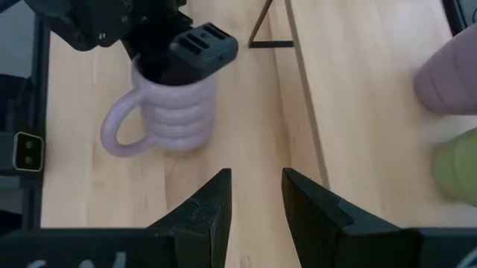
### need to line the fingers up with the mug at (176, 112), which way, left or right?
left

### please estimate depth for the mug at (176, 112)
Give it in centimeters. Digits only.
23.6

